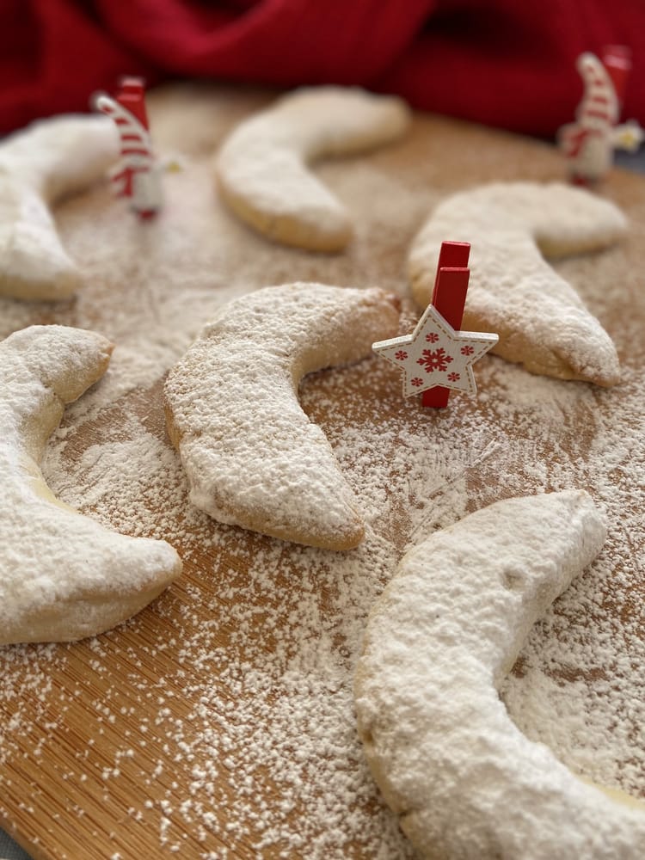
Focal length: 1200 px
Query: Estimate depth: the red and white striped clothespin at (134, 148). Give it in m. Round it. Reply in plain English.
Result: The estimated depth of the red and white striped clothespin at (134, 148) from the camera is 0.31m.
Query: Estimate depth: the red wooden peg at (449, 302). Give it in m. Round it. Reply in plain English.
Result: The estimated depth of the red wooden peg at (449, 302) from the camera is 0.24m.
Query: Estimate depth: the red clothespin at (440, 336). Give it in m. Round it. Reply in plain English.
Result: The estimated depth of the red clothespin at (440, 336) from the camera is 0.24m.
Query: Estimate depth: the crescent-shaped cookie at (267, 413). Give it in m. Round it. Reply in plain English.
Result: The estimated depth of the crescent-shaped cookie at (267, 413) from the camera is 0.24m.
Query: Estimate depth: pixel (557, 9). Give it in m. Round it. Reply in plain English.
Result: The estimated depth of pixel (557, 9) from the camera is 0.36m.
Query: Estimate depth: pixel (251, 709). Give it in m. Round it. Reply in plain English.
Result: The estimated depth of pixel (251, 709) from the camera is 0.22m.
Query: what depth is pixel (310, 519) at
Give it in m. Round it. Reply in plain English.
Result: The estimated depth of pixel (310, 519) from the camera is 0.23m.
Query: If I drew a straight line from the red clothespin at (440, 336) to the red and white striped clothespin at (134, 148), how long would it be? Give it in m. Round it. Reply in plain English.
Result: The red clothespin at (440, 336) and the red and white striped clothespin at (134, 148) are 0.11m apart.
